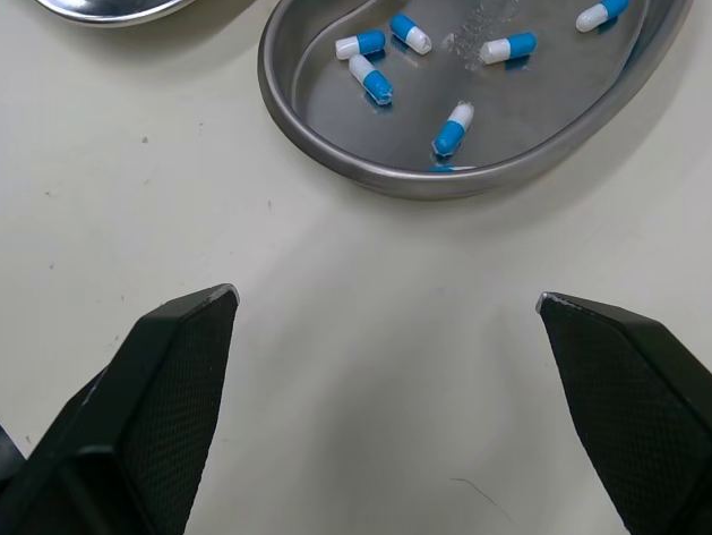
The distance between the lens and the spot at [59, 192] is 166mm.
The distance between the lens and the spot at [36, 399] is 143mm.
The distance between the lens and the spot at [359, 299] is 144mm.
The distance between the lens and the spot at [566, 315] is 92mm.
